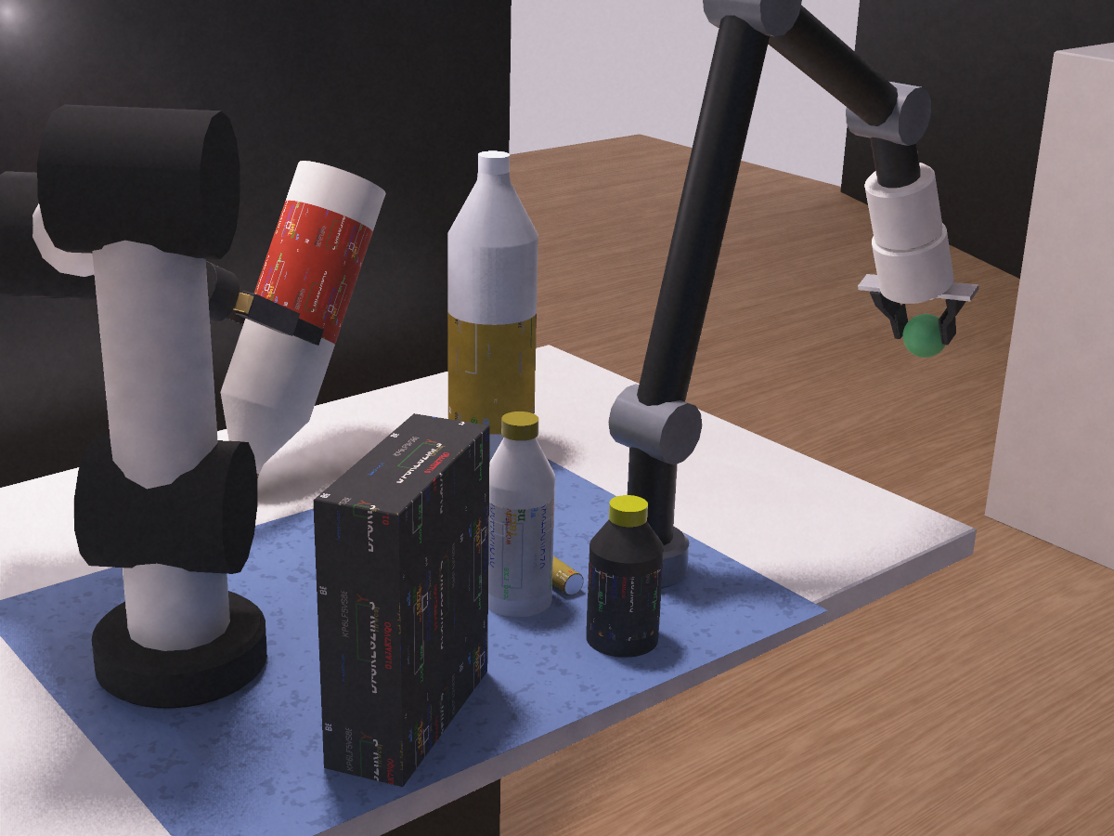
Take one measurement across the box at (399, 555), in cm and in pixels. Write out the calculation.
Actual size ~ 25.0 cm
Opposite edges: (398, 785), (401, 424)
Apparent size = sqrt((401 - 398)**2 + (785 - 424)**2) = 361 px
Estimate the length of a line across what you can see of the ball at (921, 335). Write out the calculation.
Actual size ~ 4.4 cm
Opposite edges: (917, 315), (927, 357)
Apparent size = sqrt((927 - 917)**2 + (357 - 315)**2) = 43 px
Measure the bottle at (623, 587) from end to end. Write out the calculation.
Actual size ~ 13.0 cm
Opposite edges: (620, 657), (629, 495)
Apparent size = sqrt((629 - 620)**2 + (657 - 495)**2) = 162 px
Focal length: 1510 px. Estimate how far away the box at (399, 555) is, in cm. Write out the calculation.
Distance from the camera = focal length * actual size / apparent size = 1510 * 25.0 / 361 = 104.6 cm
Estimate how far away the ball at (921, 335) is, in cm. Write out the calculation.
Distance from the camera = focal length * actual size / apparent size = 1510 * 4.4 / 43 = 154.5 cm
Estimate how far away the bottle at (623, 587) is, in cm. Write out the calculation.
Distance from the camera = focal length * actual size / apparent size = 1510 * 13.0 / 162 = 121.2 cm
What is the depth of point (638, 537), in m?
1.17
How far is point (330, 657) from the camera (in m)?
1.01
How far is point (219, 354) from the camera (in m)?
1.68
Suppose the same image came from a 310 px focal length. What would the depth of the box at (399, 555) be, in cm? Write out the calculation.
Distance from the camera = focal length * actual size / apparent size = 310 * 25.0 / 361 = 21.5 cm
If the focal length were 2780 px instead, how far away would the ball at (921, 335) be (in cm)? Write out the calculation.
Distance from the camera = focal length * actual size / apparent size = 2780 * 4.4 / 43 = 284.5 cm
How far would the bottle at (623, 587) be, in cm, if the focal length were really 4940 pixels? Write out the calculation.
Distance from the camera = focal length * actual size / apparent size = 4940 * 13.0 / 162 = 396.4 cm
